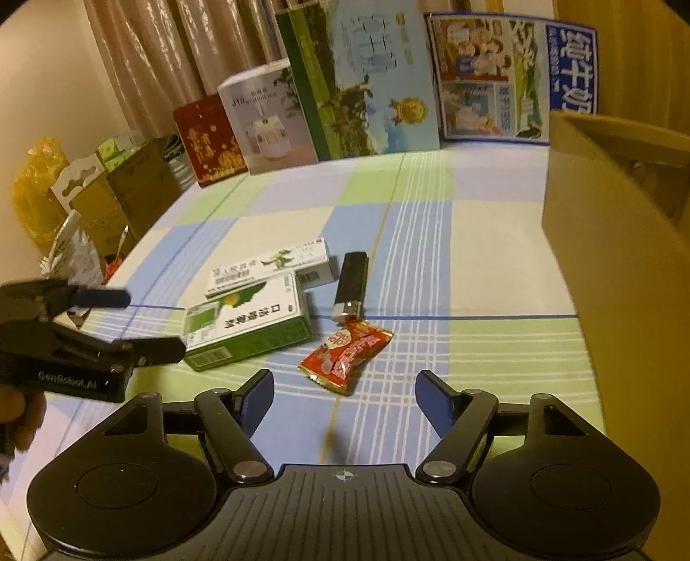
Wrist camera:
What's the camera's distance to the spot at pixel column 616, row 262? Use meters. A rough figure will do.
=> The depth of the spot at pixel column 616, row 262 is 0.14 m.
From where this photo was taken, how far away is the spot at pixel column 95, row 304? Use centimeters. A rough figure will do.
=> Seen from the camera, the spot at pixel column 95, row 304 lies at a depth of 21 cm.
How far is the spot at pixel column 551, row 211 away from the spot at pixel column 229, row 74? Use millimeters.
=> A straight line from the spot at pixel column 551, row 211 to the spot at pixel column 229, row 74 would be 1504 mm long.
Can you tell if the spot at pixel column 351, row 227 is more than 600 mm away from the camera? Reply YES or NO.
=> NO
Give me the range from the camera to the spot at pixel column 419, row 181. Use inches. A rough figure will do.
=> The spot at pixel column 419, row 181 is at a depth of 16 in.
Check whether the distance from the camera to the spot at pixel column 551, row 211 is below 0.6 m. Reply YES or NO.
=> YES
